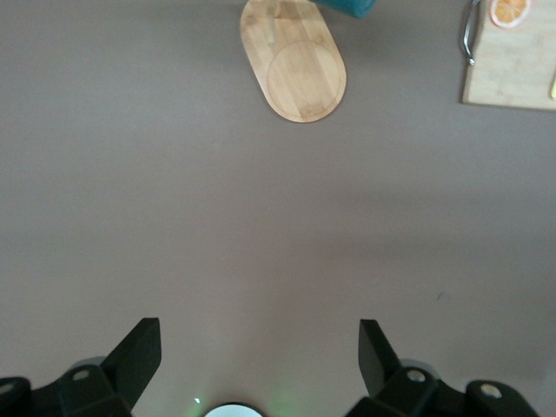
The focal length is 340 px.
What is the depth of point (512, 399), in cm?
9.3
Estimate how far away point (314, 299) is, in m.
0.638
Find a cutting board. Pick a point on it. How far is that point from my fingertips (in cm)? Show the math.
Where the fingertips would meet: pixel (259, 339), depth ≈ 16.4 cm
Cutting board: pixel (294, 56), depth ≈ 54.3 cm
Ahead = object depth − fingertip depth = 54.3 − 16.4 = 37.9 cm
Right of the fingertips ≈ 3.2 cm
Down from the fingertips ≈ -31.4 cm
Straight-line distance = √(ahead² + right² + down²) = √(37.9² + 3.2² + (-31.4)²) = 49.3 cm
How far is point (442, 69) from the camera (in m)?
0.559
